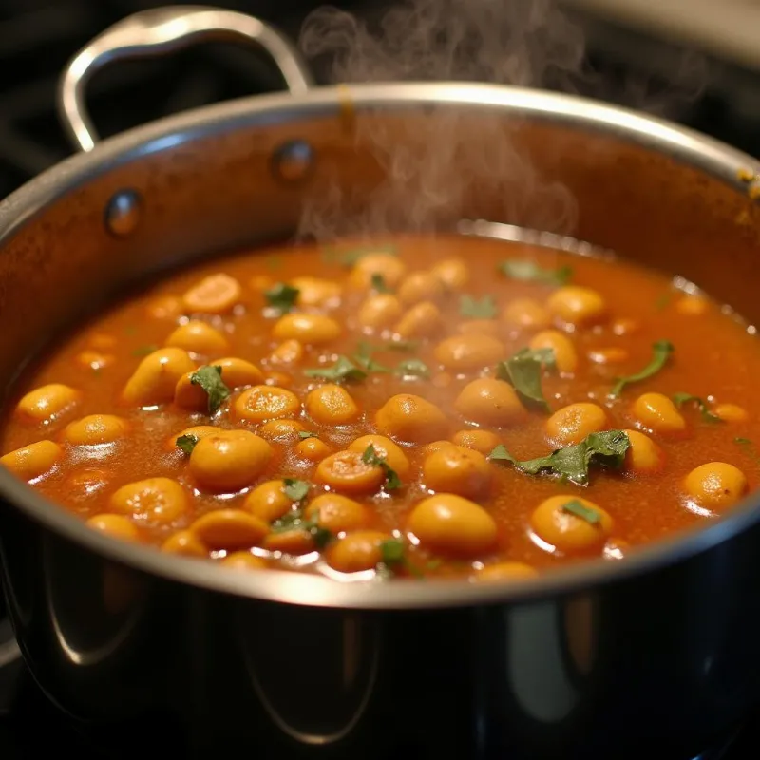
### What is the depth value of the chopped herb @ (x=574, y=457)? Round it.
Around 37 cm.

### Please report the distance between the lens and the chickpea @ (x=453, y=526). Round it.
Somewhere near 34 cm.

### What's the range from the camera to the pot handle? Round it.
The depth is 43 cm.

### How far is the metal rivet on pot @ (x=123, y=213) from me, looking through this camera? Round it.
That's 44 cm.

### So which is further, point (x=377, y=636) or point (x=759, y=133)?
Point (x=759, y=133) is more distant.

